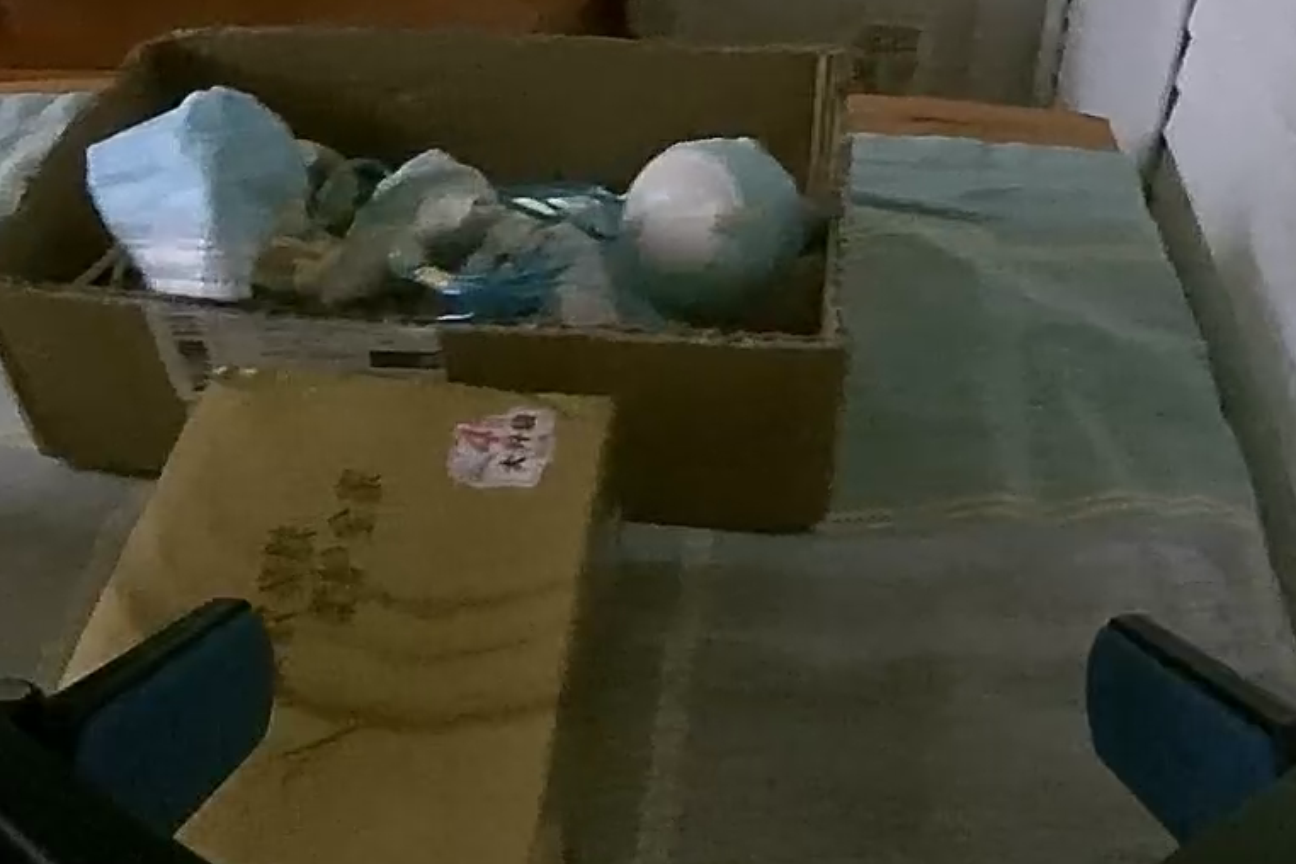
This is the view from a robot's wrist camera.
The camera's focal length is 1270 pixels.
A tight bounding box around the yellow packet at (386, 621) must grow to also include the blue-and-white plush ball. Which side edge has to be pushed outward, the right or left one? Right.
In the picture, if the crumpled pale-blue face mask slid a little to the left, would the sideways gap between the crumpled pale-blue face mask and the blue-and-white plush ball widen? Yes.
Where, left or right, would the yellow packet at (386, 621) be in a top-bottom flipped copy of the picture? Left.
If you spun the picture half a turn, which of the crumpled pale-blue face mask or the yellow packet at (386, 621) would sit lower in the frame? The crumpled pale-blue face mask.
